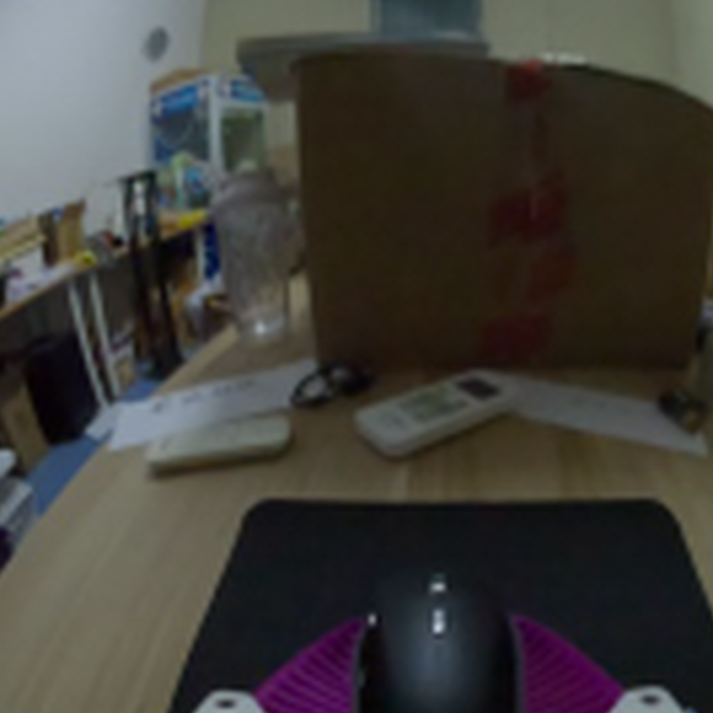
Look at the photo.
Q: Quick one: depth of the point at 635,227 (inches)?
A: Approximately 14.8 inches.
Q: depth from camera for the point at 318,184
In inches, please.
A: Approximately 15.2 inches.
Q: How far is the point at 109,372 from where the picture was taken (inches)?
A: Approximately 87.6 inches.
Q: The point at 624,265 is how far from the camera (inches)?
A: Approximately 15.4 inches.
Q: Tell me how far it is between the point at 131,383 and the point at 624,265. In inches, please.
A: Approximately 101.5 inches.
